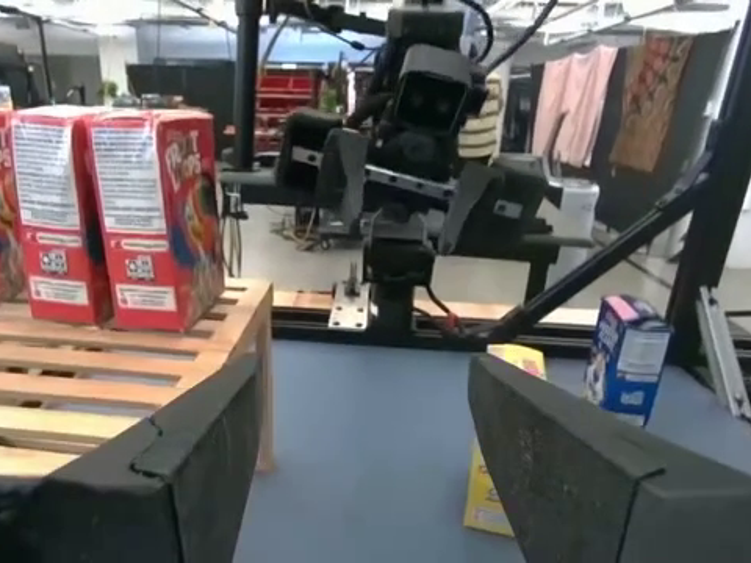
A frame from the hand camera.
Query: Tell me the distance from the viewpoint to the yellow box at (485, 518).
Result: Close to 368 mm.
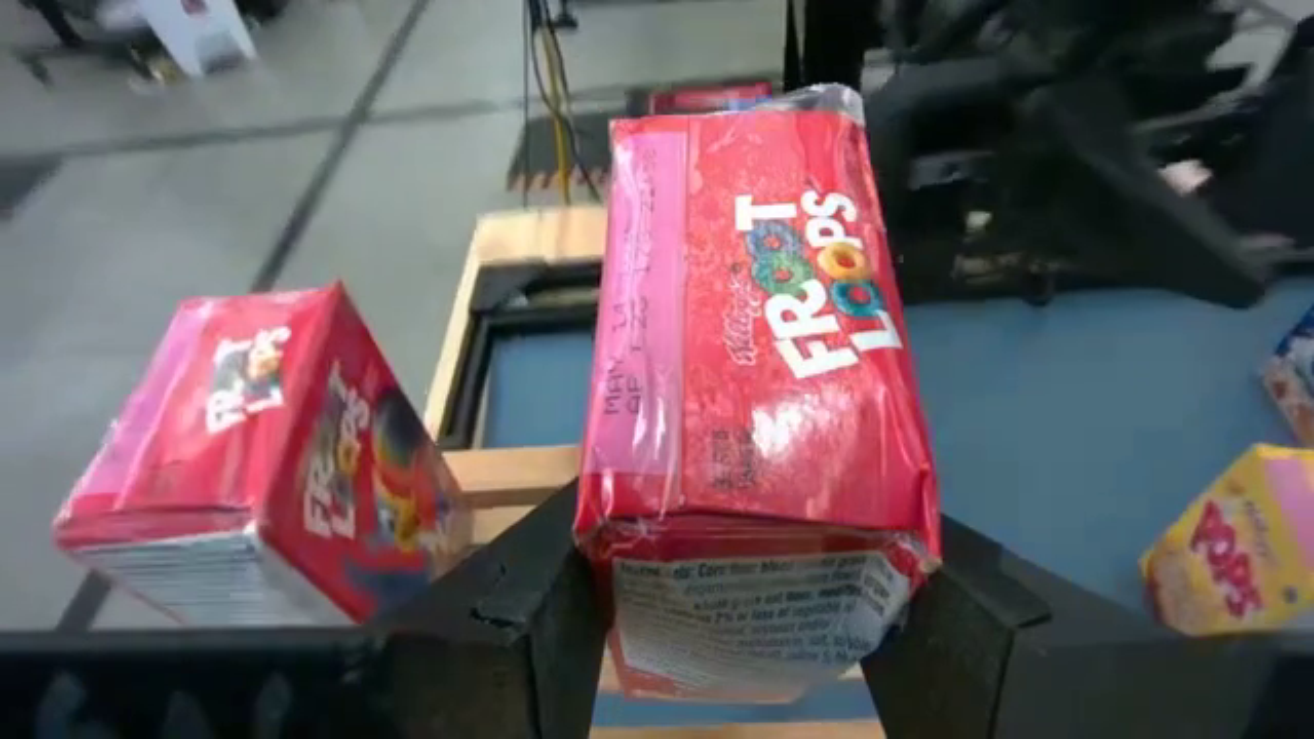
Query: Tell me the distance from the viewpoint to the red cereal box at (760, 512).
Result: Close to 65 mm.
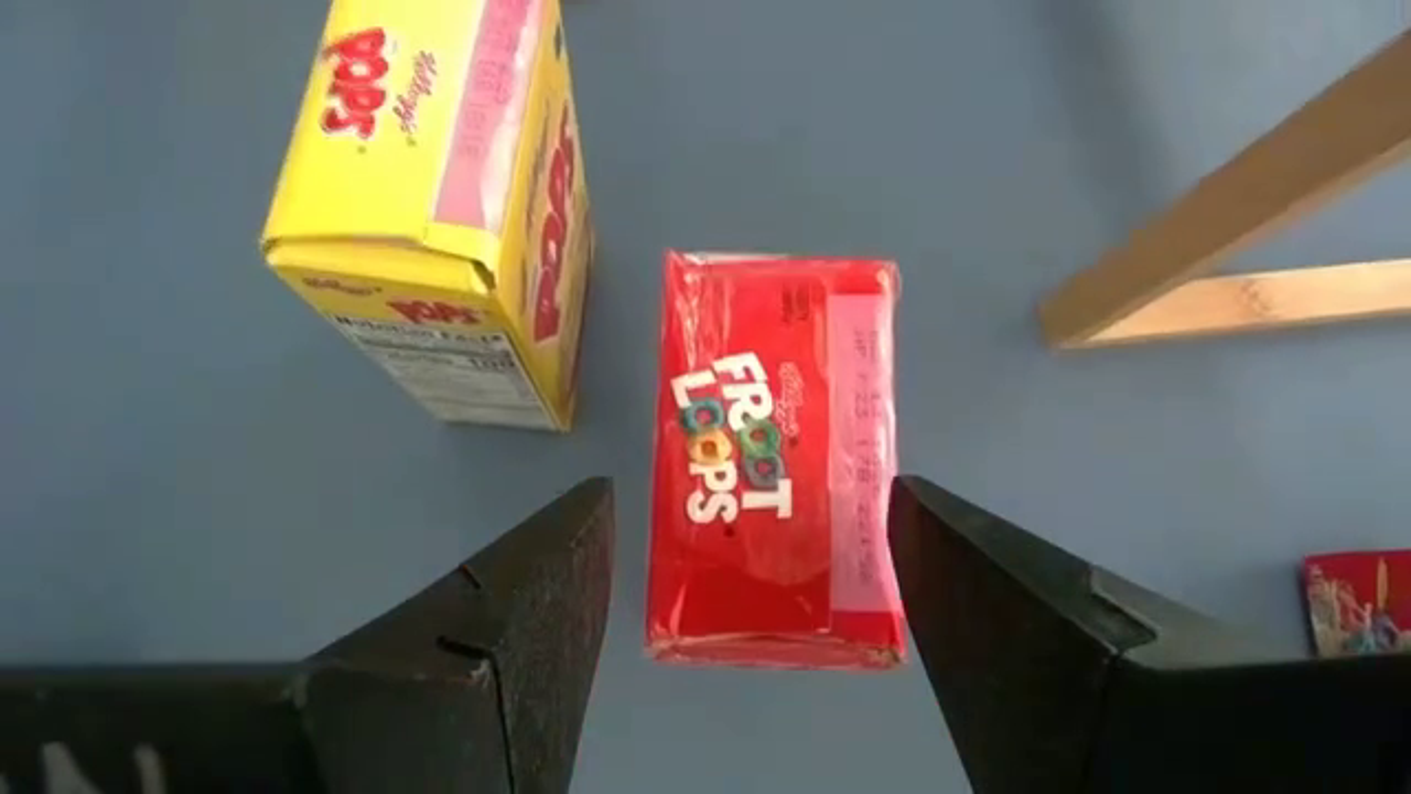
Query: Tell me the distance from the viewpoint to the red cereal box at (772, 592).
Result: Close to 108 mm.
